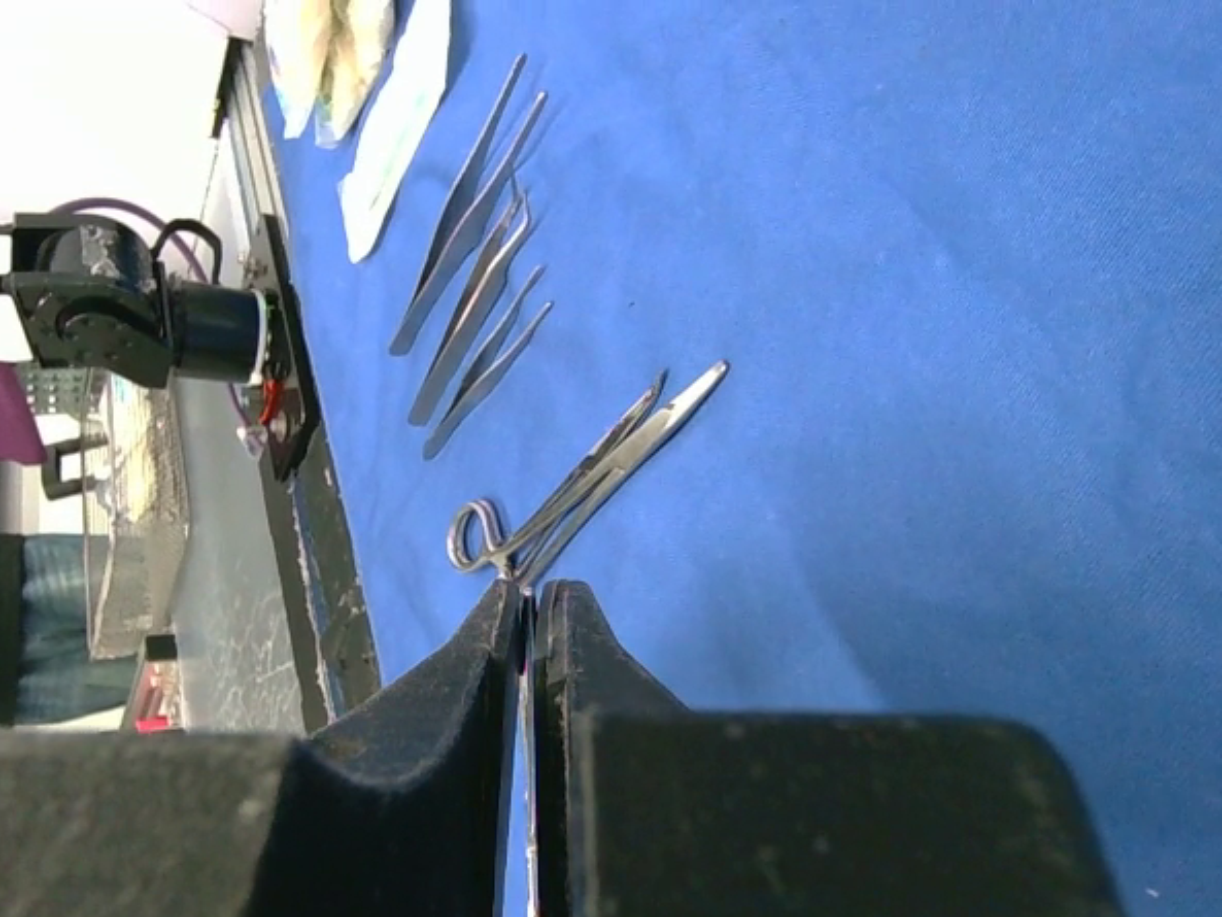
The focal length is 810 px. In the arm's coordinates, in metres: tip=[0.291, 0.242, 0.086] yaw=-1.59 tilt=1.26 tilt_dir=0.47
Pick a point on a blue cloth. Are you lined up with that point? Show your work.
Blue cloth: pixel (944, 221)
Going straight down, the gripper lands at: (763, 594)
Offset right in the image ≈ 0.050 m
Offset up in the image ≈ 0.070 m
Image right, in the arm's axes = (cos(yaw), sin(yaw)) = (cos(-1.59), sin(-1.59)) = (-0.019, -1.000)
Image up, in the arm's axes = (-sin(yaw), cos(yaw)) = (1.000, -0.019)
Move = offset right · image right + offset up · image up = 0.050 · (-0.019, -1.000) + 0.070 · (1.000, -0.019) = (0.069, -0.051) m
Target = tip + move = (0.291, 0.242) + (0.069, -0.051) = (0.360, 0.191) m
Distance to move = √(0.069² + (-0.051)²) = 0.086 m
Lined up (within 0.02 m)? 0.086 ≥ 0.02, so no
